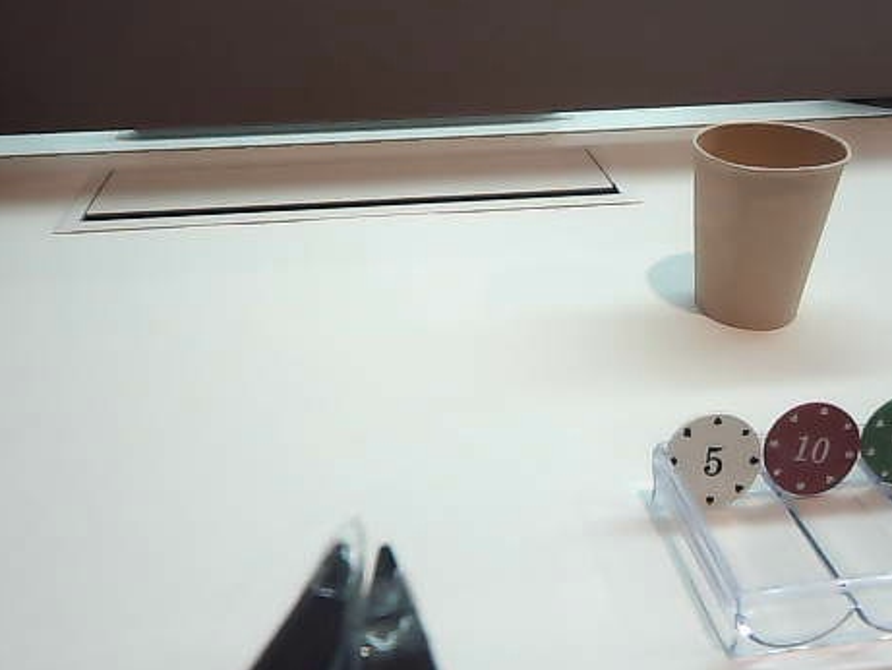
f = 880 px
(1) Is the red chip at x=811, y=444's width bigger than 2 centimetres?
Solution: Yes
